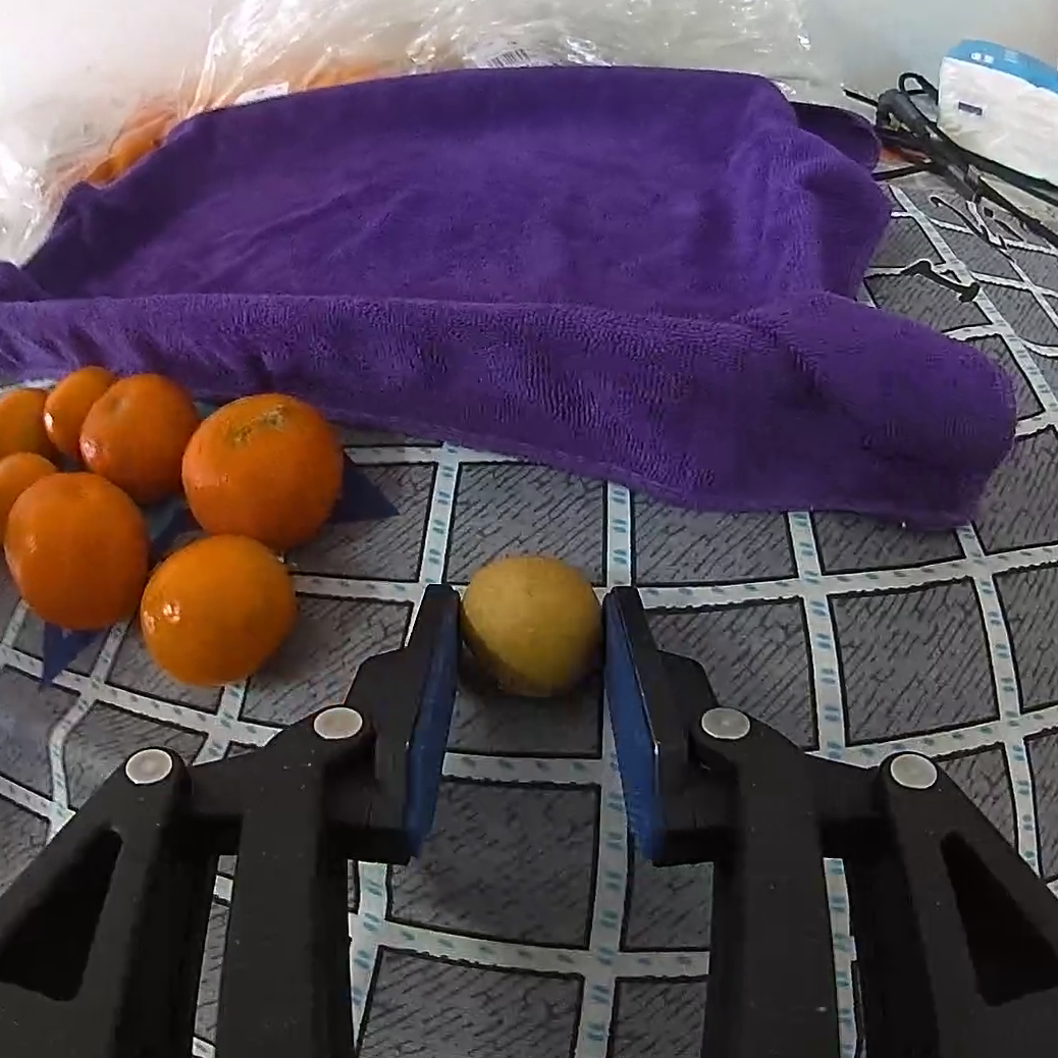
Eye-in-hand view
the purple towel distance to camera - 0.197 m
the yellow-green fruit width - 0.025 m
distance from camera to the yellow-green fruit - 0.105 m
